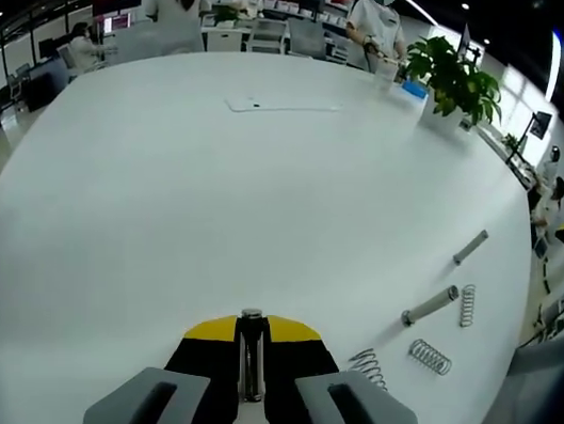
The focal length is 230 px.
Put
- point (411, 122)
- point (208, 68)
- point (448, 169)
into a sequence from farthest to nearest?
1. point (411, 122)
2. point (208, 68)
3. point (448, 169)

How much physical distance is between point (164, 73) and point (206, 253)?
56.0 cm

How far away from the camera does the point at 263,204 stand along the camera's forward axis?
0.217 m

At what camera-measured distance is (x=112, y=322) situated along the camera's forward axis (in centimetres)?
11.3

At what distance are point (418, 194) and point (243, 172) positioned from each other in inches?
10.11

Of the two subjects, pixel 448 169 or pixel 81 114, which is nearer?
pixel 81 114

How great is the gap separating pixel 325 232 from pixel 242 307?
10.4 cm

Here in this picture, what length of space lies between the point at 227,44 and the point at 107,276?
283.4 cm

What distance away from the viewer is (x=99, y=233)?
15.4 centimetres

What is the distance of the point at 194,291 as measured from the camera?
5.83 inches

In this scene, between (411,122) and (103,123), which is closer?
(103,123)

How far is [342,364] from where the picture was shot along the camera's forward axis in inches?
5.24

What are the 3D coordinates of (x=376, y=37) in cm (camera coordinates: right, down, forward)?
(63.2, -107.1, 100.6)

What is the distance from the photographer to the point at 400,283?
189mm

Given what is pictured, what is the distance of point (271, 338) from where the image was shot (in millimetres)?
83

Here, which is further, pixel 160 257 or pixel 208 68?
pixel 208 68

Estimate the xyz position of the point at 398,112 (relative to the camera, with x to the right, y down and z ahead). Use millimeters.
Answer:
(369, -304, 588)

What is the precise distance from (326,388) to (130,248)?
17.5 cm

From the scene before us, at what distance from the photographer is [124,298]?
0.419ft

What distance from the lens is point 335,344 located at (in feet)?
0.470

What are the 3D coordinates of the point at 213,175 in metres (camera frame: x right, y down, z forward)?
(-0.072, -0.039, 0.230)

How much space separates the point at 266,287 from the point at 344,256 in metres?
0.079

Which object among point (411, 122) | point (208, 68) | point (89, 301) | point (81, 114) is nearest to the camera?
point (89, 301)
